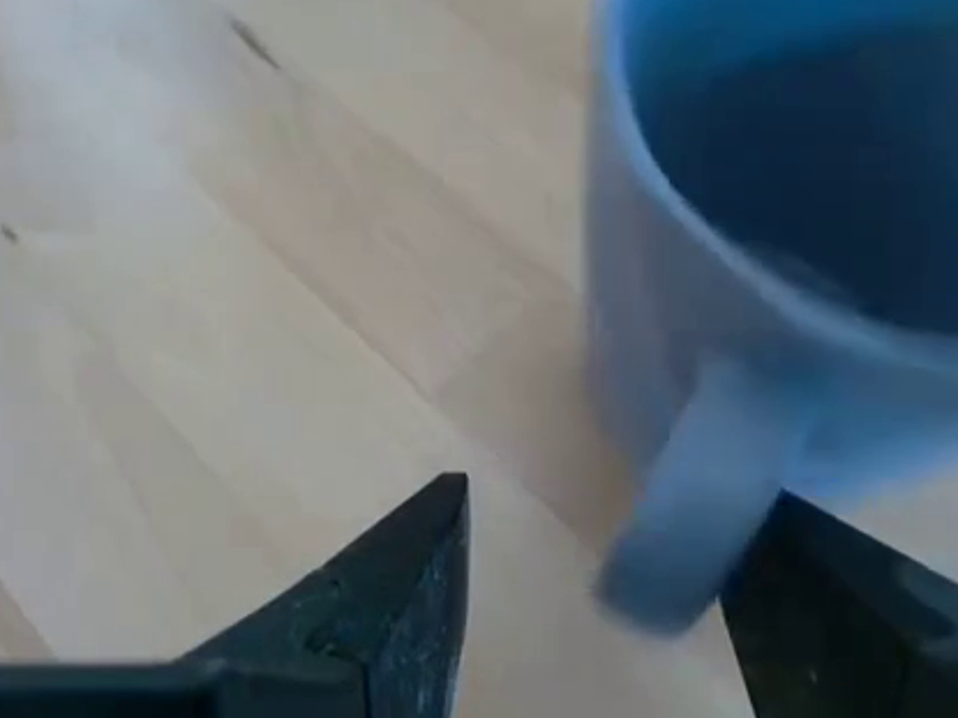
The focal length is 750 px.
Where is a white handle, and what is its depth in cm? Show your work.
Position in the image: (714, 483)
Opposite edges: (641, 623), (767, 379)
Span in the image = √((767 - 641)² + (623 - 379)²) = 275 px
Actual span ≈ 3.4 cm
Distance from the camera = focal length · actual span / span in the image = 750 · 3.4 / 275 = 9.3 cm
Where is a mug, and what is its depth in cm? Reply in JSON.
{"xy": [949, 248], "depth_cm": 14.1}
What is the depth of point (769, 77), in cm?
13.6
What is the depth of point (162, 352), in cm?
18.3
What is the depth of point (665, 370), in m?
0.104
